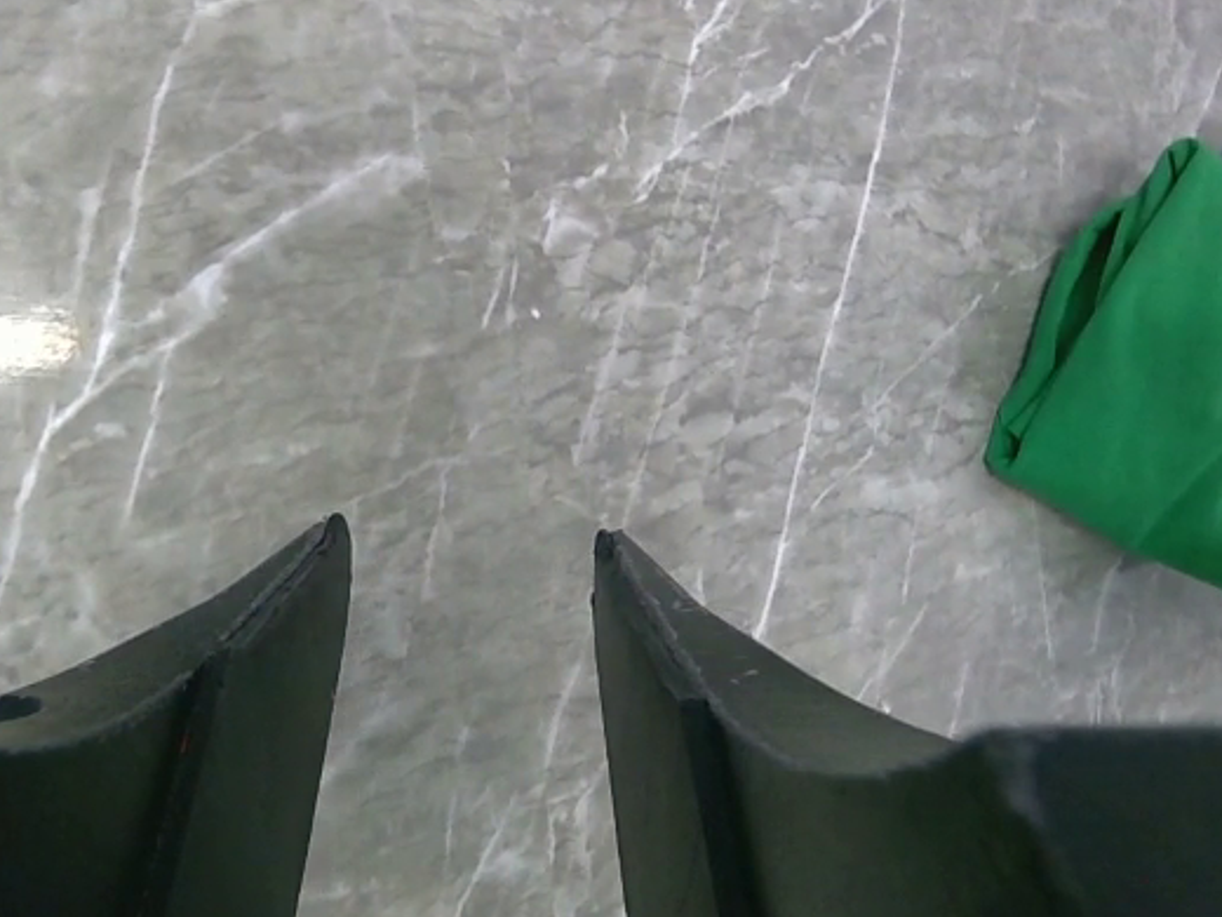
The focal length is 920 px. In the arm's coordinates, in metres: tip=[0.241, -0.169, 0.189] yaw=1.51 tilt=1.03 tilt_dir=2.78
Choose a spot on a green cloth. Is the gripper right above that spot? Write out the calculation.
Green cloth: at (1129, 422)
Spot straight below the gripper: (261, 528)
Offset right in the picture: about 0.392 m
Offset up in the picture: about 0.051 m
Picture right, in the arm's axes = (cos(yaw), sin(yaw)) = (cos(1.51), sin(1.51)) = (0.061, 0.998)
Picture up, in the arm's axes = (-sin(yaw), cos(yaw)) = (-0.998, 0.061)
Move = offset right * picture right + offset up * picture up = 0.392 * (0.061, 0.998) + 0.051 * (-0.998, 0.061) = (-0.027, 0.394) m
Target = tip + move = (0.241, -0.169) + (-0.027, 0.394) = (0.214, 0.225) m
Length of the move = sqrt((-0.027)^2 + 0.394^2) = 0.395 m
Lined up (within 0.02 m)? 0.395 >= 0.02, so no
